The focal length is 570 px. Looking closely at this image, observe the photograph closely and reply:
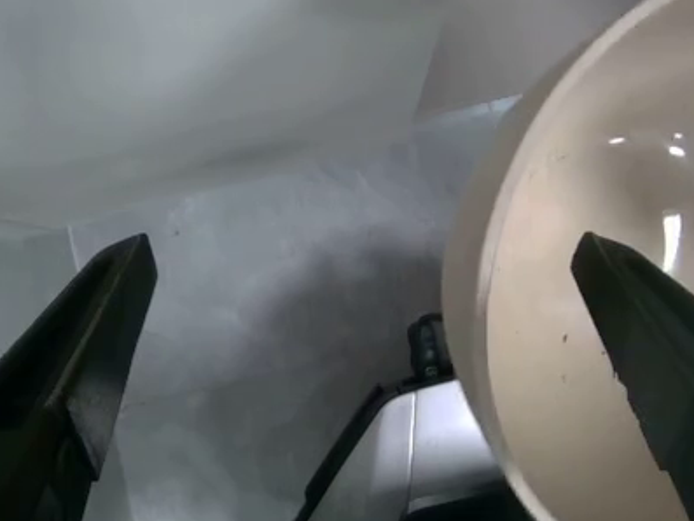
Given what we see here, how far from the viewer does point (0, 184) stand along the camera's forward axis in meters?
0.43

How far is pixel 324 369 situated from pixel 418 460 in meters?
0.25

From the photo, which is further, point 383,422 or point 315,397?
point 315,397

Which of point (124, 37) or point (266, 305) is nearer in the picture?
point (124, 37)

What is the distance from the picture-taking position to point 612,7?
53.4 centimetres

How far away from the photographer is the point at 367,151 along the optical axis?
0.67 m

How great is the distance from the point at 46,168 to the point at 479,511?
1.402 feet

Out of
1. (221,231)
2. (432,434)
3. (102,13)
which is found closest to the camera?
(102,13)

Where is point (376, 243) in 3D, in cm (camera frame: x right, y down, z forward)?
(3.4, -1.9, 66.8)

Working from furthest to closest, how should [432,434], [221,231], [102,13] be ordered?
[221,231], [432,434], [102,13]

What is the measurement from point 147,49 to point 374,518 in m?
0.37

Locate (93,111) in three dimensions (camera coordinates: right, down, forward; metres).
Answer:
(-0.154, -0.091, 0.340)

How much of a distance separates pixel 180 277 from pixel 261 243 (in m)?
0.10

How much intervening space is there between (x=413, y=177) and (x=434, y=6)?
13.99 inches

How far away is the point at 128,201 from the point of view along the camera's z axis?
60.0cm

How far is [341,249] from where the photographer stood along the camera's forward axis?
66.7 centimetres

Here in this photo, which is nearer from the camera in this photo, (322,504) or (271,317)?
(322,504)

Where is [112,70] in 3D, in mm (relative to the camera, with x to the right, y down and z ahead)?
(-124, -100, 297)

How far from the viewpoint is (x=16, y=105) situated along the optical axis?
1.004 ft

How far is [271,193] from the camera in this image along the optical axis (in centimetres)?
66.1

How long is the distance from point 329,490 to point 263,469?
254 mm

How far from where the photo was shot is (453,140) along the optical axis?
2.186ft

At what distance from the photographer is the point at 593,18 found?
535 mm
